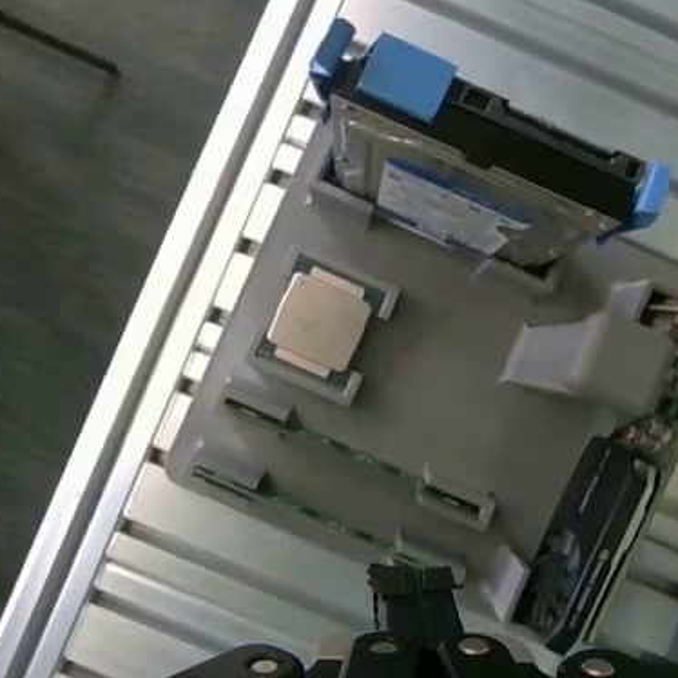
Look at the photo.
Query: What's the camera depth reading for the processor chip at pixel x=327, y=323 (cm)?
Result: 35.6
Query: What's the camera depth reading for the upright dark card at pixel x=597, y=517 (cm)?
Result: 30.6
Query: What's the camera depth reading for the ram at pixel x=352, y=455 (cm)?
Result: 35.9
Query: What's the camera depth reading for the blue-labelled hard drive at pixel x=479, y=191 (cm)?
Result: 25.2
Query: Ignore everything else; how wide is the processor chip at pixel x=327, y=323 (cm)?
Result: 4.3
